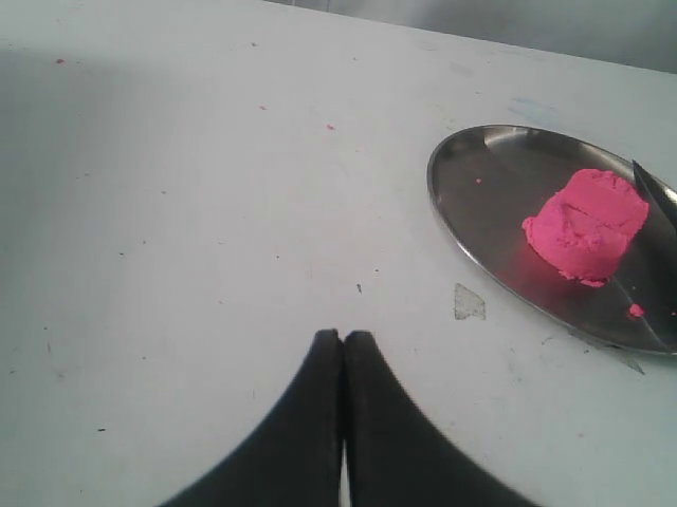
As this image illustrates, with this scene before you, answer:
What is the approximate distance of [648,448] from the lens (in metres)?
0.29

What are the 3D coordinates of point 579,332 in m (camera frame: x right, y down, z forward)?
(0.154, 0.065, 0.333)

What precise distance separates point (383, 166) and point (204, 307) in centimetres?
20.8

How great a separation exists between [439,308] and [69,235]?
233 millimetres

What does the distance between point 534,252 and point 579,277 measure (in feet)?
0.11

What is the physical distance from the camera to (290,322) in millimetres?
301

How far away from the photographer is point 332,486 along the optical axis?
0.06 m

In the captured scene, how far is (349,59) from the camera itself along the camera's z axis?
60.3cm

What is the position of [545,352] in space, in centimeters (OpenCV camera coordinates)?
(12.9, 7.6, 32.4)

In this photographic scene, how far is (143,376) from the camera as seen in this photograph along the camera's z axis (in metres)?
0.26

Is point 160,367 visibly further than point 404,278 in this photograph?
No

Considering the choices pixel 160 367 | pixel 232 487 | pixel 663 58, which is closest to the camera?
pixel 232 487

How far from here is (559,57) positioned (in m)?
0.77

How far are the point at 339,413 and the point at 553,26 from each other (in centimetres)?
83.8

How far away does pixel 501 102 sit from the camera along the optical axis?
592 millimetres

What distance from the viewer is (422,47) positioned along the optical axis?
68.5 centimetres

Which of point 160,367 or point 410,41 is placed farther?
point 410,41

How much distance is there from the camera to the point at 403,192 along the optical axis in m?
0.42

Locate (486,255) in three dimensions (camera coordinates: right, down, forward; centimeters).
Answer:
(10.8, 1.8, 37.6)

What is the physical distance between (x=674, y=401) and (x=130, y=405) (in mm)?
310

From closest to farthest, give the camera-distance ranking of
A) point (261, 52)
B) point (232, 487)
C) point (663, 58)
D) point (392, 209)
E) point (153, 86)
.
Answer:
point (232, 487) < point (392, 209) < point (153, 86) < point (261, 52) < point (663, 58)

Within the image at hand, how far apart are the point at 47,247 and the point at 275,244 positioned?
134mm

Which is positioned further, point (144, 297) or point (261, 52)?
point (261, 52)
